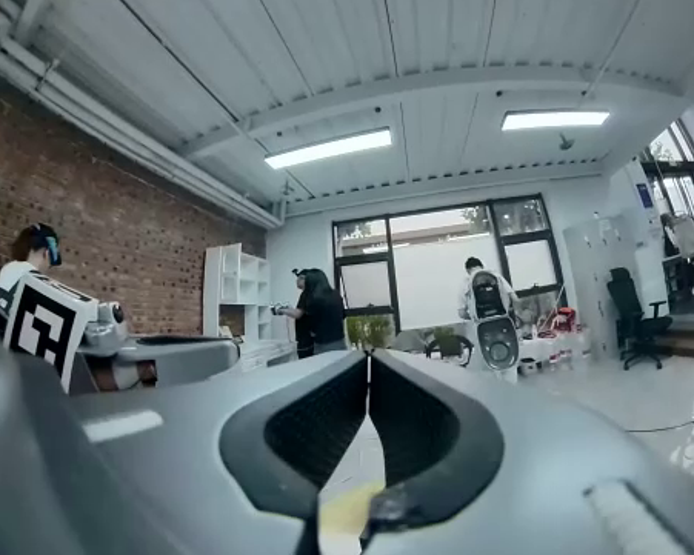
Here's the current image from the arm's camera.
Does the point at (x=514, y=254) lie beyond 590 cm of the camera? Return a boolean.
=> false
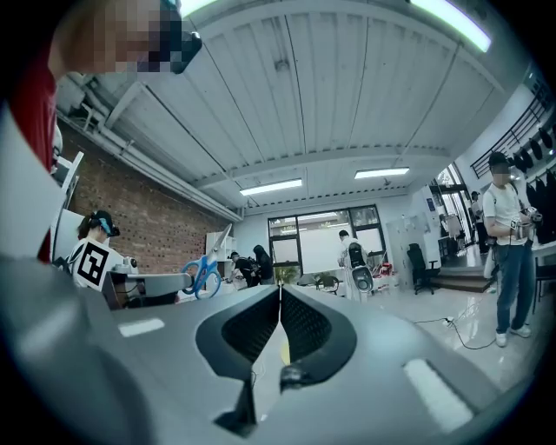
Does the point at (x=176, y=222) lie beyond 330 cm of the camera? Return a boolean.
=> false
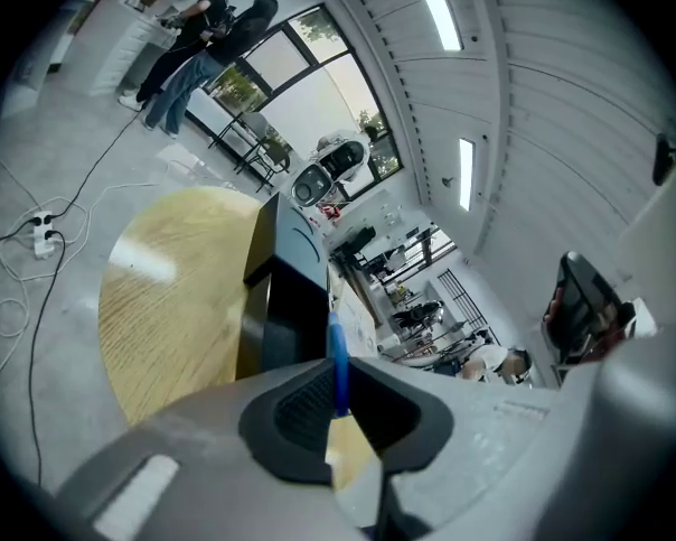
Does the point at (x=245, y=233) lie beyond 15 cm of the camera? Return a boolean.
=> true
